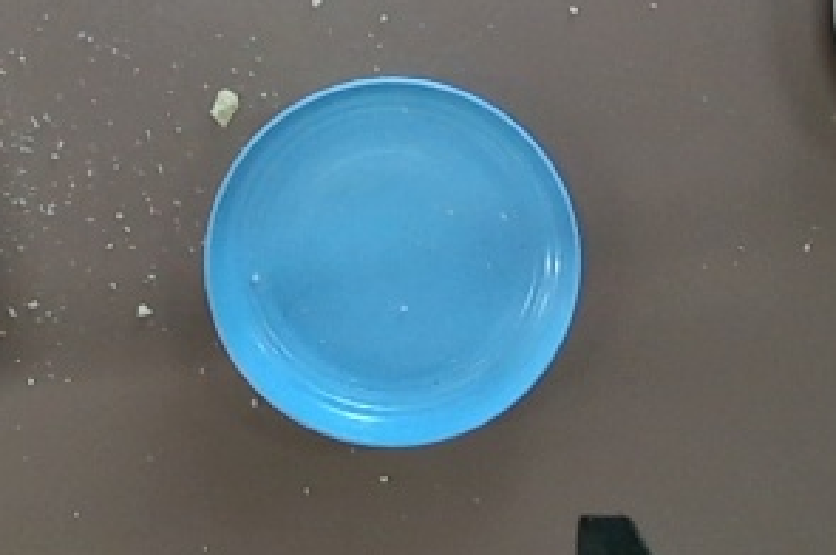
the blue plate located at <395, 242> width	19.6 centimeters
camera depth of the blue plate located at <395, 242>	59.2 centimeters
